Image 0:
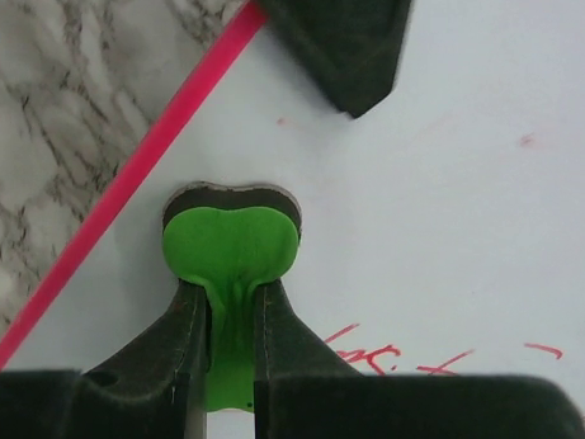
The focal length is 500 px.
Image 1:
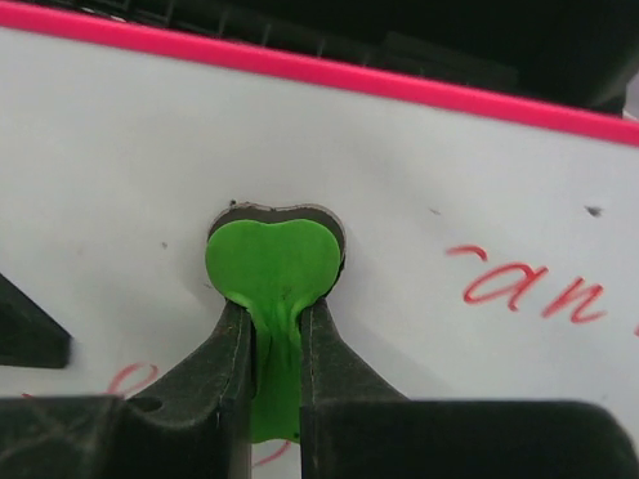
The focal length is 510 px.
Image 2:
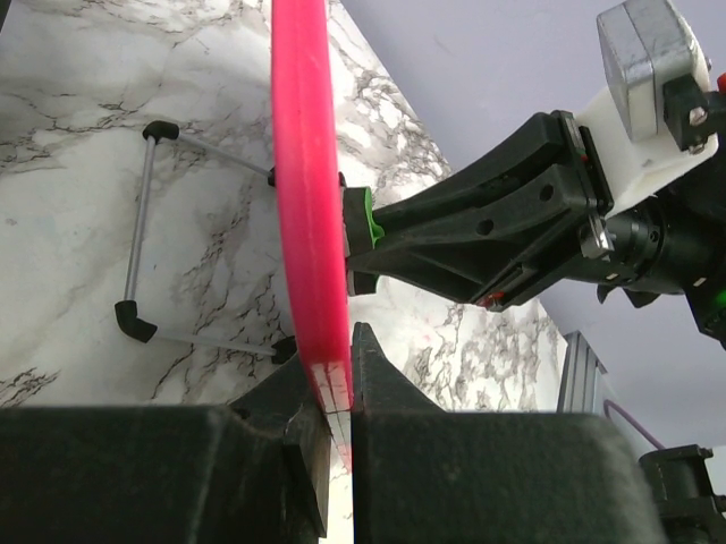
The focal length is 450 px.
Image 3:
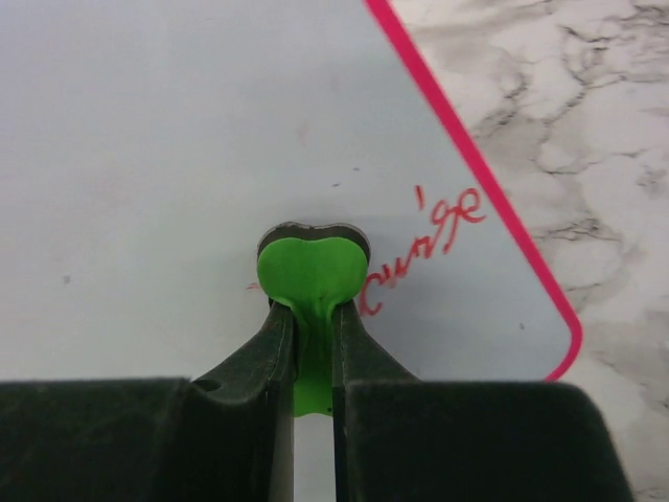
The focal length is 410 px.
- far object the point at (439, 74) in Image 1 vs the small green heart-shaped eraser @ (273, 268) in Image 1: point at (439, 74) in Image 1
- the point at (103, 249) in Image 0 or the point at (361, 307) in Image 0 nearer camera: point at (103, 249) in Image 0
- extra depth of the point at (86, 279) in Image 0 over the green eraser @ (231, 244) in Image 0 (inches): 1
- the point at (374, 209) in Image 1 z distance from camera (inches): 6
